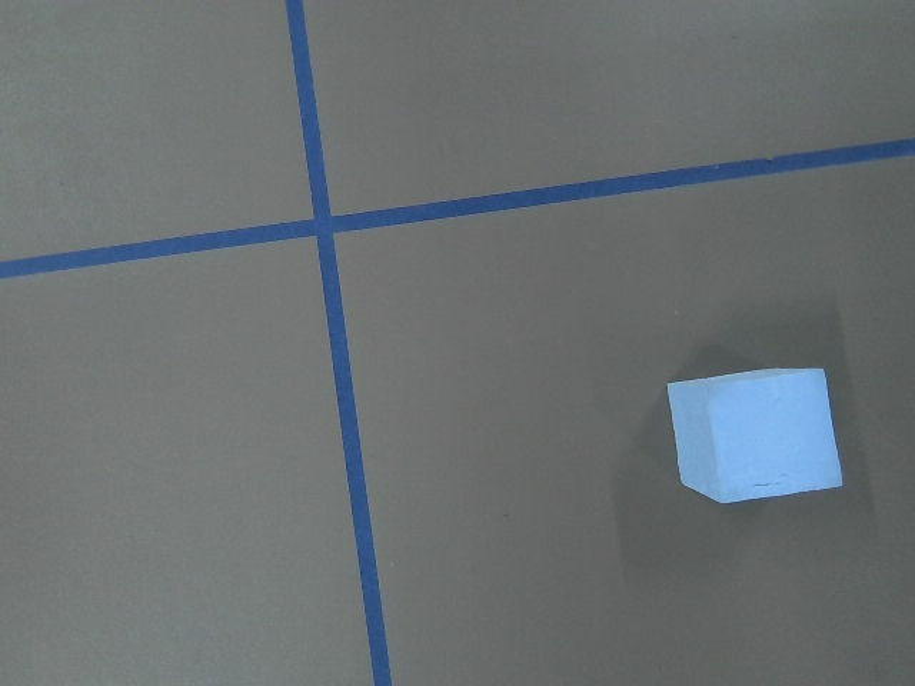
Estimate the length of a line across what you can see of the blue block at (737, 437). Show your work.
Physical size ~ 8.0 cm
Opposite edges: (676, 447), (832, 423)
Apparent size = sqrt((832 - 676)**2 + (447 - 423)**2) = 158 px
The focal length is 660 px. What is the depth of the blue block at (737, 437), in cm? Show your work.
Depth = focal length * physical size / apparent size = 660 * 8.0 / 158 = 33.4 cm
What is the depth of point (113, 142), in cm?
39.5
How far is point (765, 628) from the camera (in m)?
0.384
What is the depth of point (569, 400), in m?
0.390
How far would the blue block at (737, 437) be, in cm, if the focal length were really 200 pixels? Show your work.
Depth = focal length * physical size / apparent size = 200 * 8.0 / 158 = 10.1 cm
